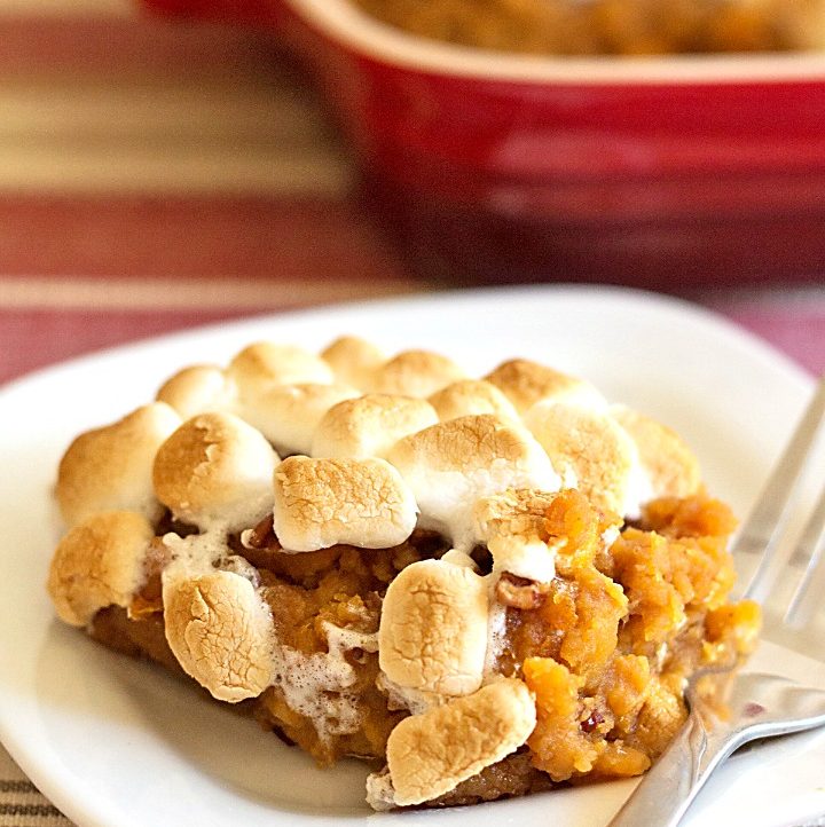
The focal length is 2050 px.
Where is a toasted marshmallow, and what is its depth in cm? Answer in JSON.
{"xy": [468, 469], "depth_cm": 29.3}
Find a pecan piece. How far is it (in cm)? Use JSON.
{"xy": [520, 591], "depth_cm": 28.0}
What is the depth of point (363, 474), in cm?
29.1
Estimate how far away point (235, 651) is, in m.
0.287
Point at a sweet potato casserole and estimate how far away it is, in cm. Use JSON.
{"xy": [409, 561], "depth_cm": 29.1}
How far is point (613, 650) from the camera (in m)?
0.289
